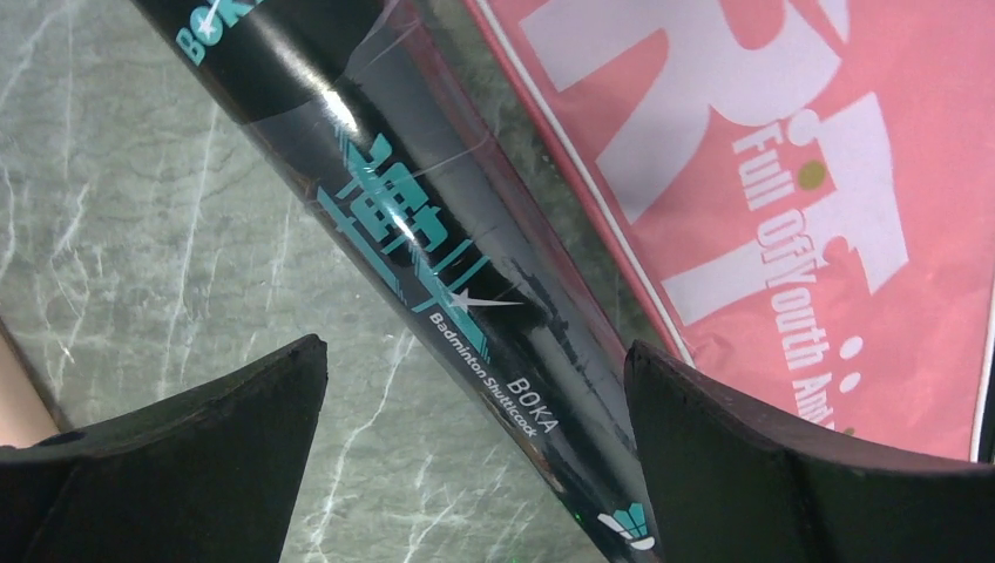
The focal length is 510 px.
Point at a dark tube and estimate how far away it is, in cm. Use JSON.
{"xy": [323, 70], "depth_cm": 12.8}
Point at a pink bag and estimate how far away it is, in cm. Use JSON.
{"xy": [769, 129], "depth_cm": 19.1}
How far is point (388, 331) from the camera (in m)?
0.242
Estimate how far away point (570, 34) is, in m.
0.173
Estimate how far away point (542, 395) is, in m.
0.178
